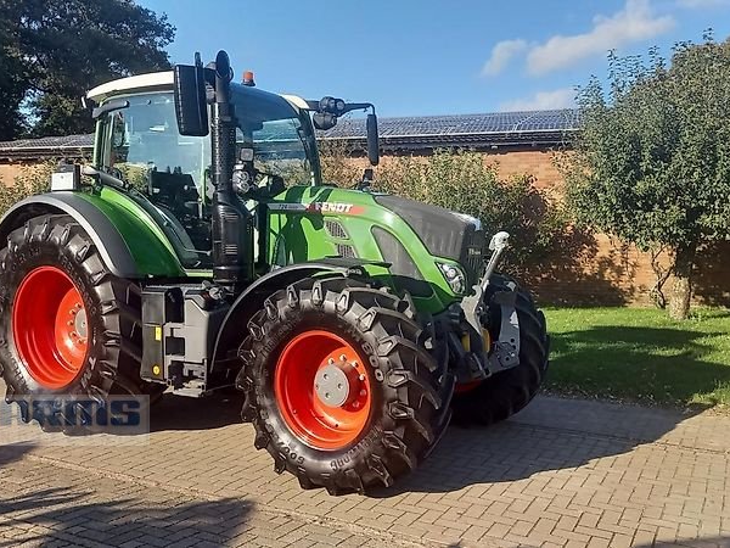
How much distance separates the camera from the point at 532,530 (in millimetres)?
4251

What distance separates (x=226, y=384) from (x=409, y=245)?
1632 mm

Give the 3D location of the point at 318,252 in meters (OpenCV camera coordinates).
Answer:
(-0.33, -0.15, 5.59)

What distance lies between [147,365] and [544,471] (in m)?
2.89

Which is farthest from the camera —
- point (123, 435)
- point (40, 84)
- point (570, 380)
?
point (40, 84)

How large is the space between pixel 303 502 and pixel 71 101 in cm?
3435

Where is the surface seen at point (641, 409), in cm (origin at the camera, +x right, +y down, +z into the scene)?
(250, 122, 716)

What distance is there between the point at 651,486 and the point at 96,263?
415 cm

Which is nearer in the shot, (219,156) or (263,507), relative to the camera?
(263,507)

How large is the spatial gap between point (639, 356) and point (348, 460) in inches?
230

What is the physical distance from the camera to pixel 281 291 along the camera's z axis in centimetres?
501

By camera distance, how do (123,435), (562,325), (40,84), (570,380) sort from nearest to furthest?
(123,435) → (570,380) → (562,325) → (40,84)

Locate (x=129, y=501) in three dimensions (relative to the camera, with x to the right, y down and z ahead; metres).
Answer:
(-1.38, 1.33, 4.65)

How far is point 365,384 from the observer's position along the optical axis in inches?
190

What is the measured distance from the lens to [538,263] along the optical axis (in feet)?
53.1

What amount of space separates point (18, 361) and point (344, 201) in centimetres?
322

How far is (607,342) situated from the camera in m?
10.5

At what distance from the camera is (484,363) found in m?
5.17

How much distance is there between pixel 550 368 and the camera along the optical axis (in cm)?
859

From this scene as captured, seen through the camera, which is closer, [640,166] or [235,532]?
[235,532]

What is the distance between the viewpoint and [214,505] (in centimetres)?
458

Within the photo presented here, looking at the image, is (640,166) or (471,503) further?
(640,166)

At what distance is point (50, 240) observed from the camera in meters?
6.19
